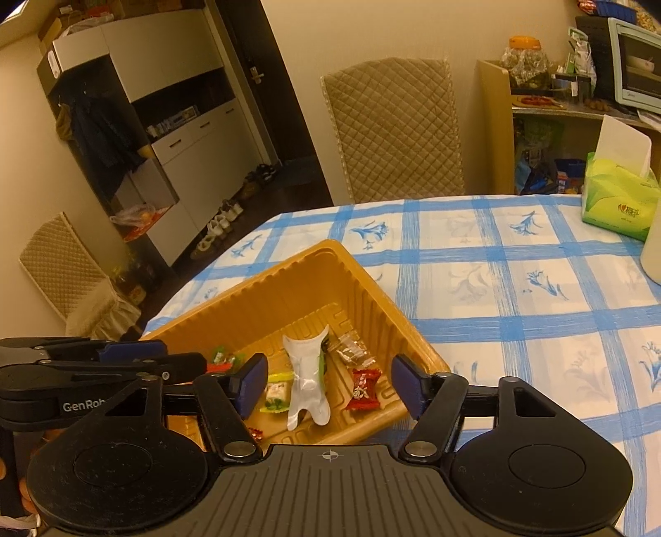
The distance from the camera to the point at [327, 269] is 336mm.
The 3D distance between the point at [438, 215] and the white cloth at [517, 298] comes to 188mm.
Relative to the camera, the point at [396, 233] sits at a depth of 423mm.
Taking depth into account, the point at [244, 202] and the point at [383, 184] are 1869mm apart.
